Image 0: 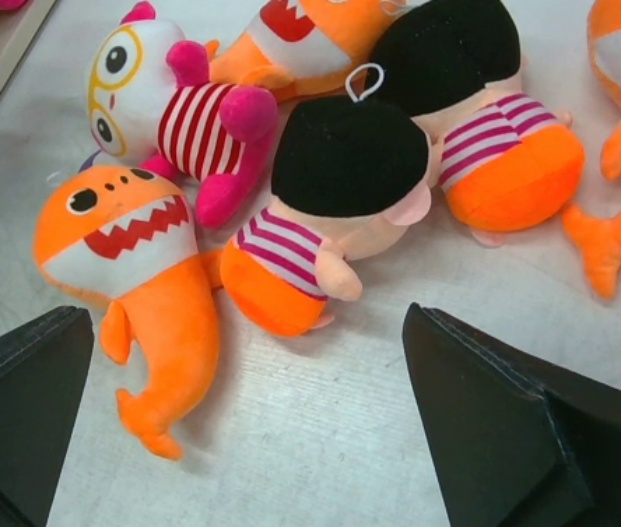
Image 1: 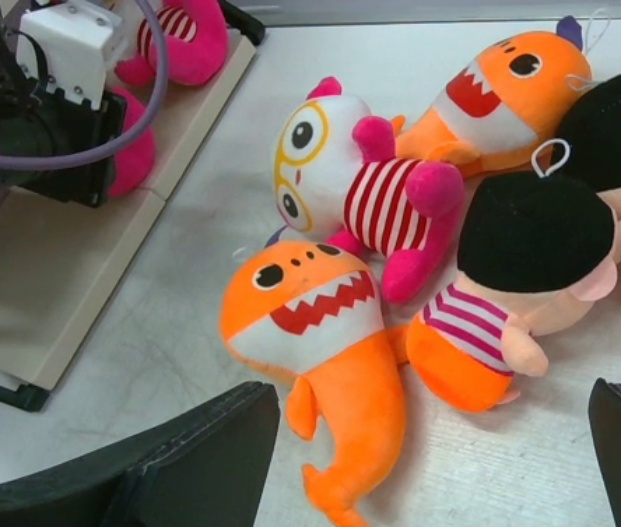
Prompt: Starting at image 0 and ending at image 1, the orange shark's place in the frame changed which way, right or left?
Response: right

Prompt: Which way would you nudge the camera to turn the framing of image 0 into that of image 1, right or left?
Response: left

